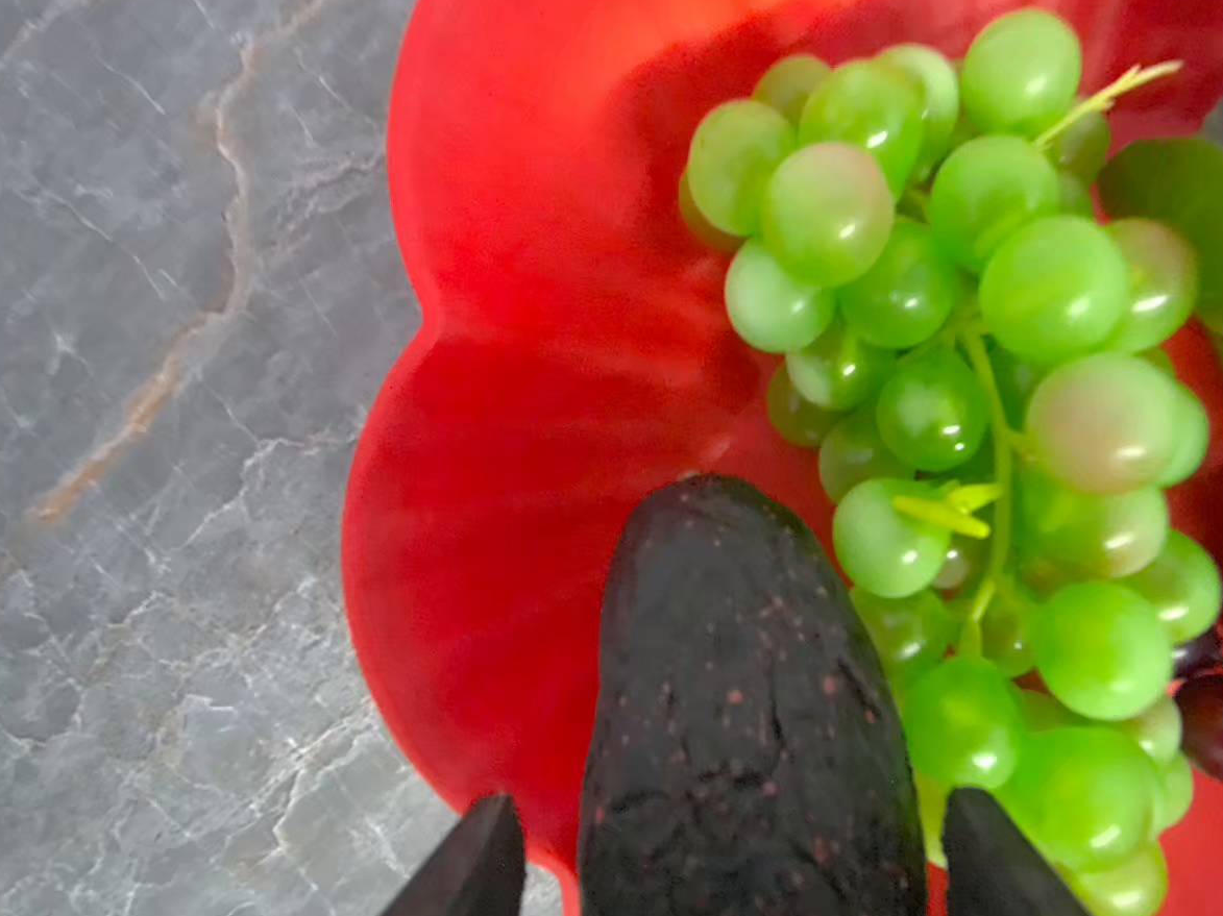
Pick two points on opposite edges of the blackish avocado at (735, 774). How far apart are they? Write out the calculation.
True span ~ 4.2 cm
Edge pixels: (586, 774), (909, 774)
Span in pixels = 909 - 586 = 323 px
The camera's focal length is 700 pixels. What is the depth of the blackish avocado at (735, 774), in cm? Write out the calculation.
Distance = focal length * true span / span in pixels = 700 * 4.2 / 323 = 9.1 cm
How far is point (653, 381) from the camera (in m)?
0.15
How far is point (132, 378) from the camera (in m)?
0.17
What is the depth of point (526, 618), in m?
0.13
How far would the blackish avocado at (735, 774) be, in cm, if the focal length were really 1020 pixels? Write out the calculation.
Distance = focal length * true span / span in pixels = 1020 * 4.2 / 323 = 13.3 cm
